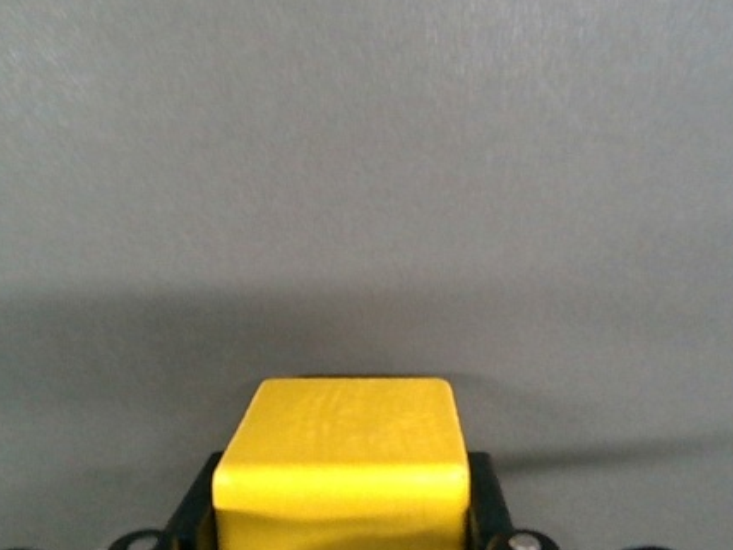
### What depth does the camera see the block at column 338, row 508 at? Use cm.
12.6 cm.

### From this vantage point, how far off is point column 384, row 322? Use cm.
18.2 cm.

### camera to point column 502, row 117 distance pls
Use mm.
173 mm.

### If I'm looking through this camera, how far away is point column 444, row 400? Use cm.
16.2 cm.

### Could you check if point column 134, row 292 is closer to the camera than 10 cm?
No.

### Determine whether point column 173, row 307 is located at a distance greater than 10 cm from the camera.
Yes.

